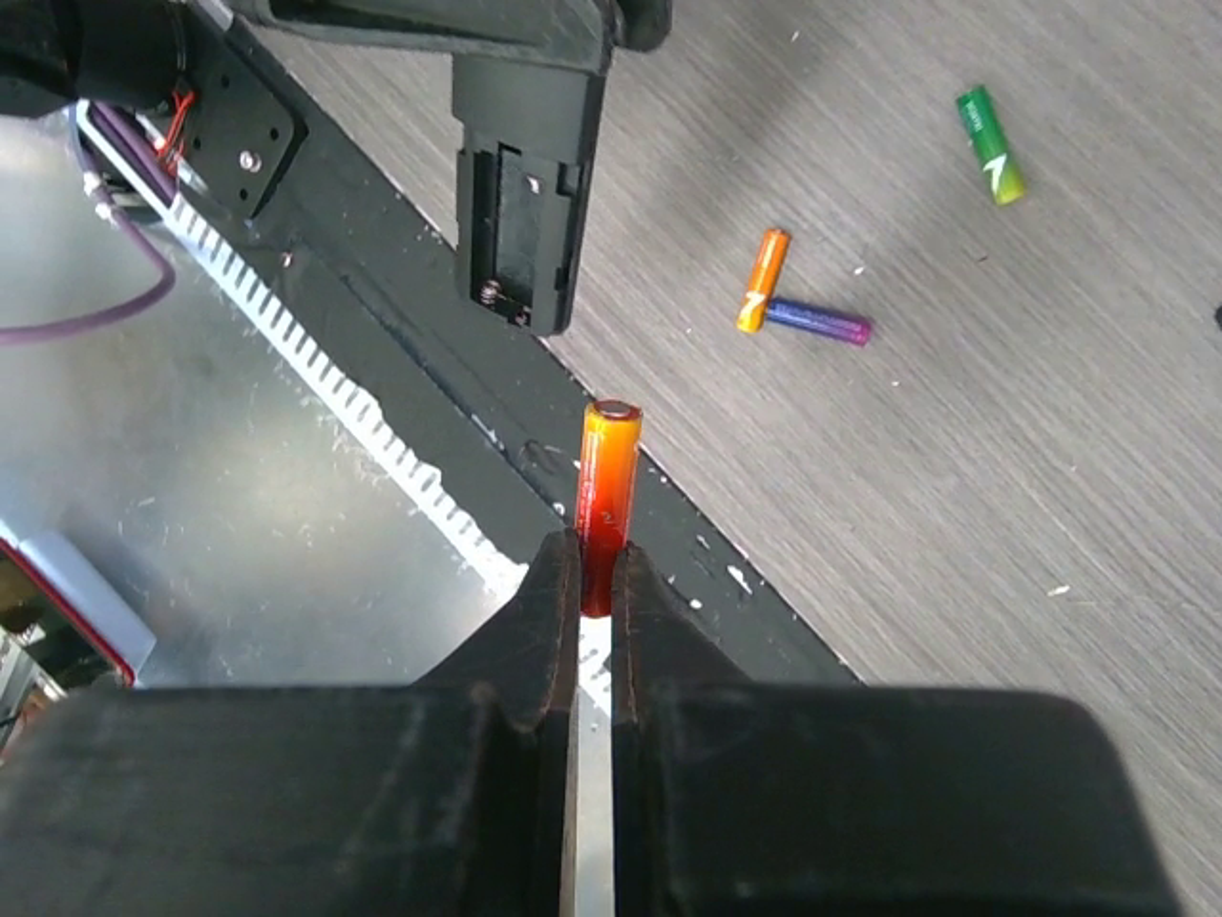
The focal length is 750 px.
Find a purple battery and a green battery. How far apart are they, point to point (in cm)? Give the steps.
Purple battery: pixel (816, 319), depth ≈ 31.1 cm
Green battery: pixel (978, 113), depth ≈ 26.8 cm
Gap across the image ≈ 8.2 cm
Depth gap = 31.1 - 26.8 = 4.3 cm
Distance = √(gap across the image² + depth gap²) = √(8.2² + 4.3²) = 9.3 cm
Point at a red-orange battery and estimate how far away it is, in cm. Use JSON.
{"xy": [613, 421], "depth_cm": 13.2}
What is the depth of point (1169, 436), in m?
0.281
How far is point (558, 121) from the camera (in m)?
0.175
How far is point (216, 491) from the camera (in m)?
0.489
